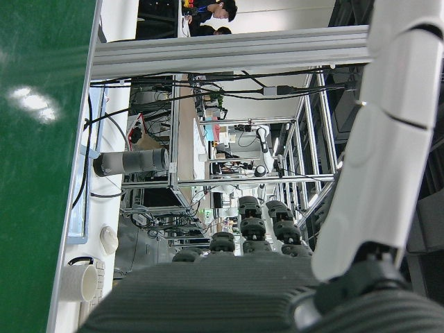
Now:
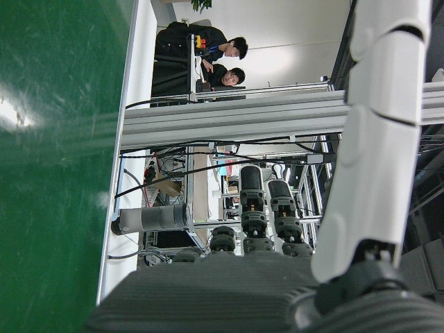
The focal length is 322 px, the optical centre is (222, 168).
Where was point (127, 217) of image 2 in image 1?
[109, 160]
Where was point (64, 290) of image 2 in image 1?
[44, 149]
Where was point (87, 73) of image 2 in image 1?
out of view
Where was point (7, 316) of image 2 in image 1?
[1, 142]
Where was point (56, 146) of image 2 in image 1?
[35, 35]
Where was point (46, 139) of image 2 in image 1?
[27, 27]
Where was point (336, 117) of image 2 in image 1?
[289, 53]
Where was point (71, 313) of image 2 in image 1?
[50, 169]
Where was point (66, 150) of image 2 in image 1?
[43, 42]
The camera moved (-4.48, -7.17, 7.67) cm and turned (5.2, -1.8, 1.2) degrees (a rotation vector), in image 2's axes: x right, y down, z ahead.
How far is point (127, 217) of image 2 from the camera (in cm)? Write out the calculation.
Match in image 1: (109, 160)
Lens distortion: small
Without the rotation = (109, 160) rotated by (-5.2, 1.8, -1.2) degrees = (120, 191)
Shift in y = 191 - 217 = -26 px
Pixels from centre = 191 - 168 = 23 px
Depth = (focal length * move down - pixels from centre * move ahead) / shift = (322 * (-7.17) - 23 * 7.67) / (-26) = (-2308.74 - 176.41) / (-26) = -2485.15 / (-26) = 95.6 cm
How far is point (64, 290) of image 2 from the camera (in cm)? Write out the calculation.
Match in image 1: (44, 149)
Lens distortion: small
Without the rotation = (44, 149) rotated by (-5.2, 1.8, -1.2) degrees = (57, 182)
Shift in y = 182 - 290 = -108 px
Pixels from centre = 182 - 168 = 14 px
Depth = (focal length * move down - pixels from centre * move ahead) / shift = (322 * (-7.17) - 14 * 7.67) / (-108) = (-2308.74 - 107.38) / (-108) = -2416.12 / (-108) = 22.4 cm
